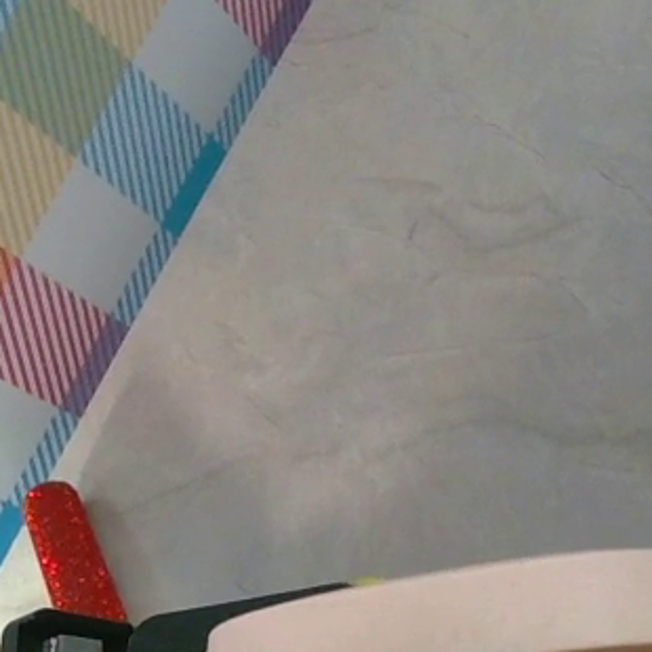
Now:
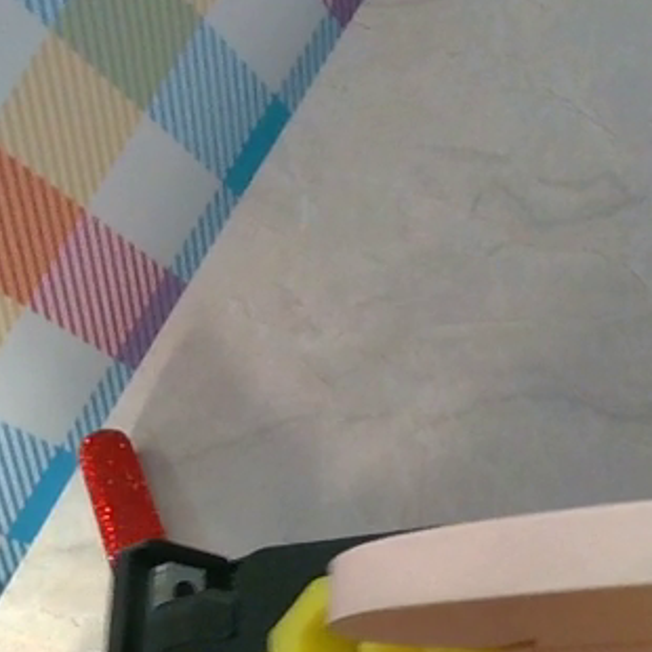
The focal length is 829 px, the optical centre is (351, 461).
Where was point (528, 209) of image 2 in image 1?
[464, 235]
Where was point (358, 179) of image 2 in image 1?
[295, 215]
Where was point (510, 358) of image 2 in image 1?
[454, 386]
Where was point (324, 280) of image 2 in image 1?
[266, 317]
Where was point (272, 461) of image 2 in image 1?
[221, 505]
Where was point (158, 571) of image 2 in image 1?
[50, 644]
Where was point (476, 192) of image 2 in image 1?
[412, 221]
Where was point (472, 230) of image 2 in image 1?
[410, 259]
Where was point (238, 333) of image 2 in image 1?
[182, 375]
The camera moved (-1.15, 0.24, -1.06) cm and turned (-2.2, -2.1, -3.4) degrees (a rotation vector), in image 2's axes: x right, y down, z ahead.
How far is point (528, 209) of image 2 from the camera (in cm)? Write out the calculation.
Match in image 1: (464, 235)
Lens distortion: small
With the camera's turn undone = (464, 235) rotated by (2.2, 2.1, 3.4) degrees = (511, 207)
Disparity in x = 511 - 528 = -17 px
Pixels from centre = 511 - 351 = 160 px
Depth = (focal length * move right - pixels from centre * move ahead) / disparity = (829 * (-1.15) - 160 * (-1.06)) / (-17) = (-953.35 - (-169.6)) / (-17) = -783.75 / (-17) = 46.1 cm
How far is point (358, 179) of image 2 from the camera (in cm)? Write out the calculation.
Match in image 1: (295, 215)
Lens distortion: small
With the camera's turn undone = (295, 215) rotated by (2.2, 2.1, 3.4) degrees = (341, 178)
Disparity in x = 341 - 358 = -17 px
Pixels from centre = 341 - 351 = -10 px
Depth = (focal length * move right - pixels from centre * move ahead) / disparity = (829 * (-1.15) - (-10) * (-1.06)) / (-17) = (-953.35 - 10.6) / (-17) = -963.95 / (-17) = 56.7 cm
